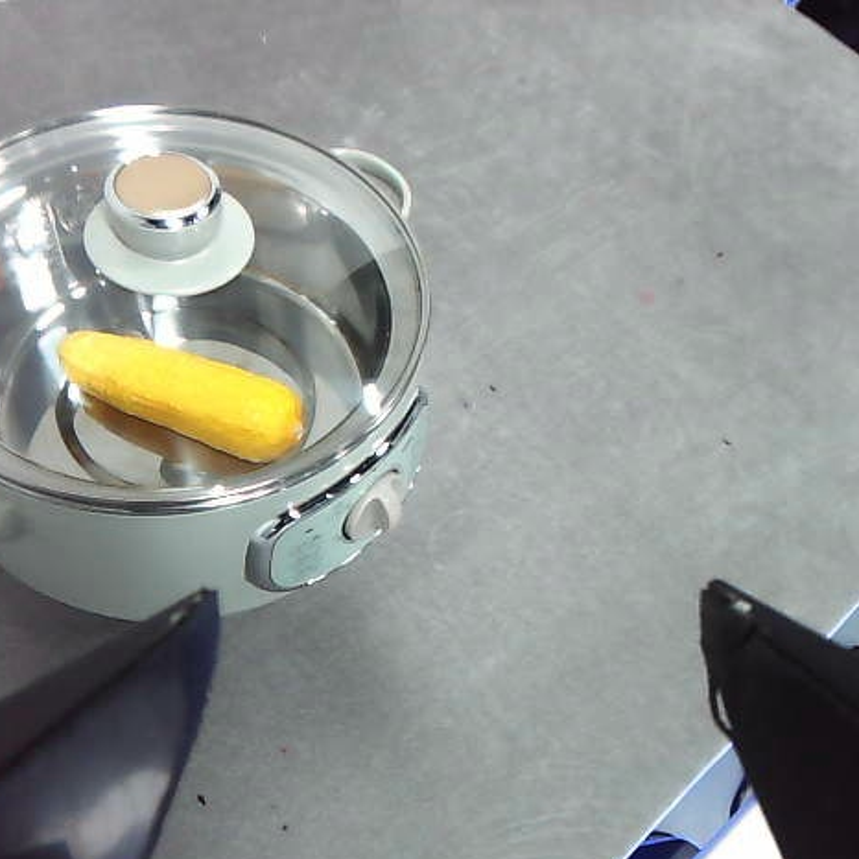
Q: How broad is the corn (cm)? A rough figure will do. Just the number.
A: 4
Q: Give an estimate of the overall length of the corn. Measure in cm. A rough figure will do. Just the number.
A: 13
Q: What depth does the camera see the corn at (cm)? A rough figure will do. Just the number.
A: 42
